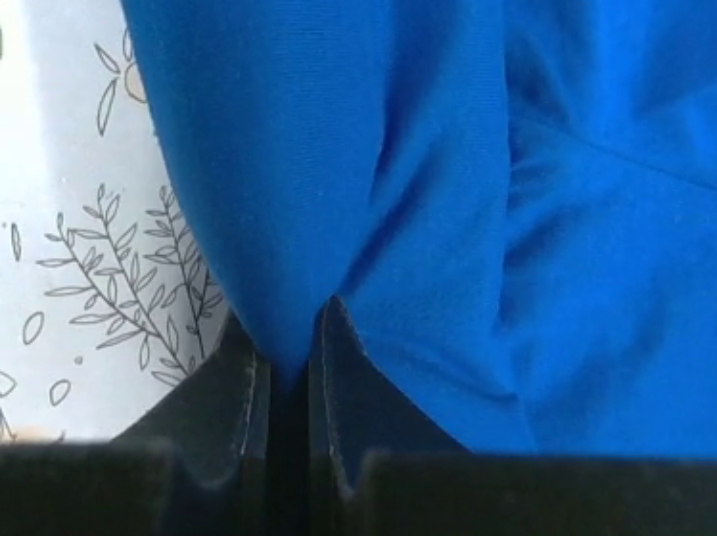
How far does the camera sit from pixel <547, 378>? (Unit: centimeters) 17
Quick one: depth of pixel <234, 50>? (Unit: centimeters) 12
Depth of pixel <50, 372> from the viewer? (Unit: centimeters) 16
